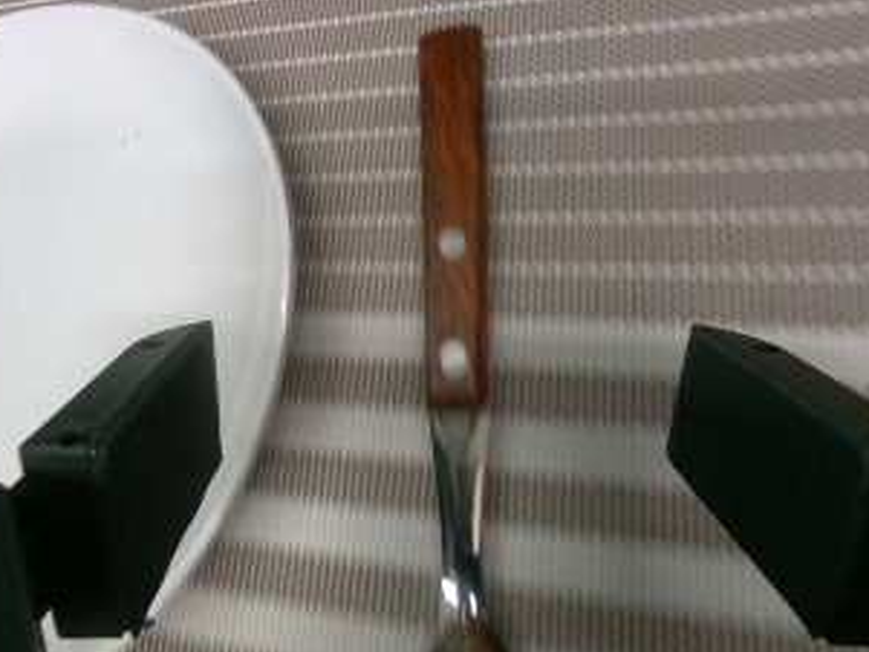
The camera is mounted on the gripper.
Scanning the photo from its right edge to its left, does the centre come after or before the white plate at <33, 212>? before
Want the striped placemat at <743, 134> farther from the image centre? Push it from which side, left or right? left
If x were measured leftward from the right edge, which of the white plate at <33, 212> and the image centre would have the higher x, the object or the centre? the object
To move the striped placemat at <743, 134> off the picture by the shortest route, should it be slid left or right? right
